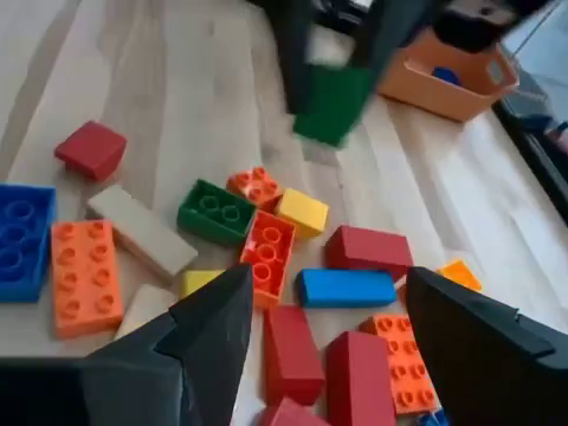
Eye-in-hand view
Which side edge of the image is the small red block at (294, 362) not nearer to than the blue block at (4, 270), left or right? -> Left
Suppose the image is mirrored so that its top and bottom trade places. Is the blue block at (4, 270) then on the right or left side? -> Left
